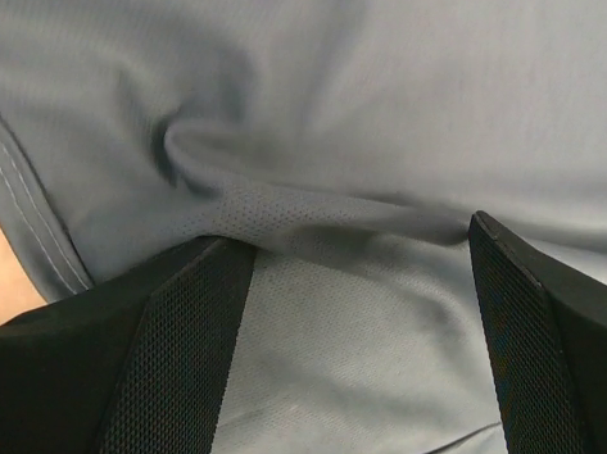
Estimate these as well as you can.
Query: Relative to where the hand is now, is the grey t-shirt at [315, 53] left or right?
Result: Left, as far as I can tell.
Query: Going 3.3in along the direction the fingers point: short of the grey t-shirt still? True or false?
Result: False.
